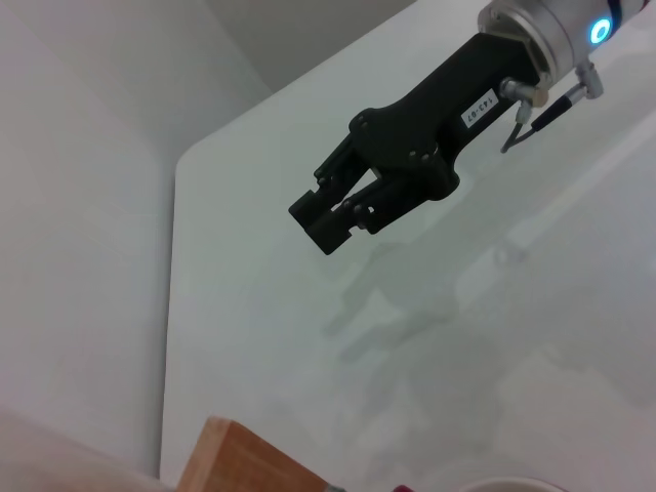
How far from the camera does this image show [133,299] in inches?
19.73

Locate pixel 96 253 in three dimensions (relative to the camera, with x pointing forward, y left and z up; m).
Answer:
(0.486, 0.173, -0.004)

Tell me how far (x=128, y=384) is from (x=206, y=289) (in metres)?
0.092

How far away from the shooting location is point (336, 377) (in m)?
0.377

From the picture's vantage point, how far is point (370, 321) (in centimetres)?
38.7

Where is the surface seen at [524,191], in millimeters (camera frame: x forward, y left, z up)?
(377, -122, 35)

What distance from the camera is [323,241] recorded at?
0.934ft

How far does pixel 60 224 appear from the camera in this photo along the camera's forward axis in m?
0.463

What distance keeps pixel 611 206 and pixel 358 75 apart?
0.269m

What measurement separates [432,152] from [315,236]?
2.52 inches

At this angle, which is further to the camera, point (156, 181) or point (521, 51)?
point (156, 181)

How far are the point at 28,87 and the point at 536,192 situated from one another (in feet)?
1.279

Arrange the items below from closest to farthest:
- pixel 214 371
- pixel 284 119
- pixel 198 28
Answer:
pixel 214 371, pixel 284 119, pixel 198 28

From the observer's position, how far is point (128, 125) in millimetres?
612

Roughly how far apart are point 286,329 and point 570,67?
23.5 cm

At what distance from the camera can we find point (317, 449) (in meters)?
0.357

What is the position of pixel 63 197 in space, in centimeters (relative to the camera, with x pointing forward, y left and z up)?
(47.9, 19.6, 3.9)

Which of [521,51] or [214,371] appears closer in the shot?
[521,51]

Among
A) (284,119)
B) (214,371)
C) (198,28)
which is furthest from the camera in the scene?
(198,28)

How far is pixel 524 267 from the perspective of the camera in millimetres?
348

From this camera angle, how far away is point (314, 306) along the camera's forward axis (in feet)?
1.377

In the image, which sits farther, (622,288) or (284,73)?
(284,73)

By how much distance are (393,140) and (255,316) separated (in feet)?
0.665
